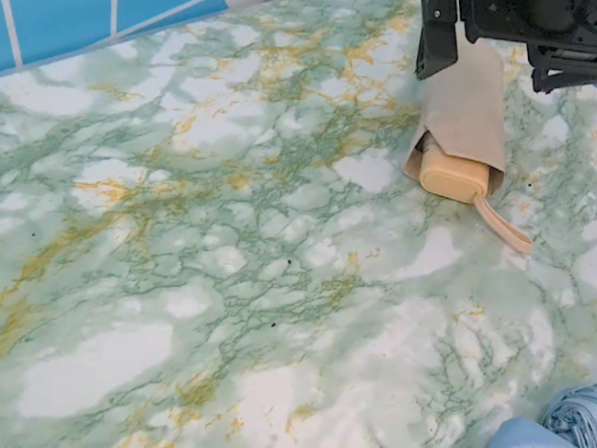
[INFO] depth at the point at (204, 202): 17.5 inches
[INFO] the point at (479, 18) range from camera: 14.5 inches
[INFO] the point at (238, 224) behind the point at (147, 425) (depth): 4.2 inches
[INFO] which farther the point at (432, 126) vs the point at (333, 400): the point at (432, 126)
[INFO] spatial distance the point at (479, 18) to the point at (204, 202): 8.4 inches
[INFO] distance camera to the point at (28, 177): 17.1 inches
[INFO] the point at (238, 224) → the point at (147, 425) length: 6.0 inches
